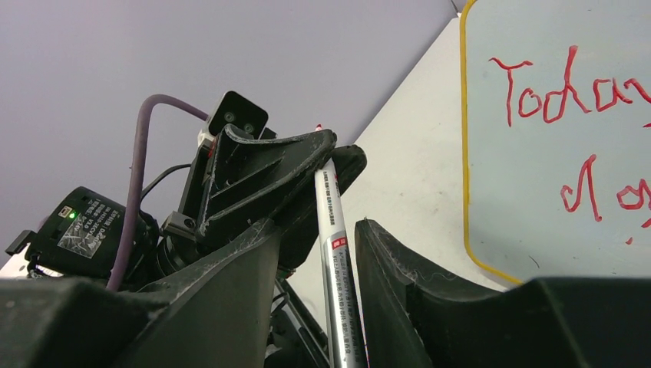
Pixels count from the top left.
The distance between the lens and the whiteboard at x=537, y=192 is 29 cm.
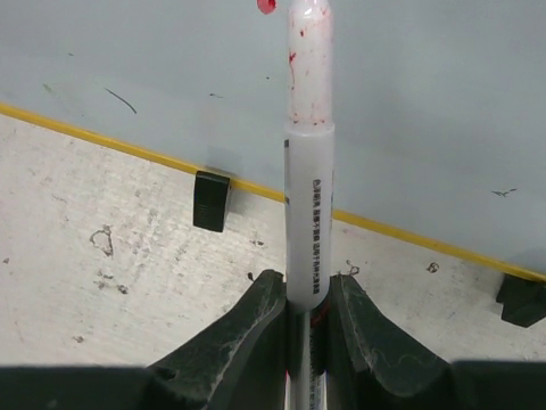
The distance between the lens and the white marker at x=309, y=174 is 10 cm.
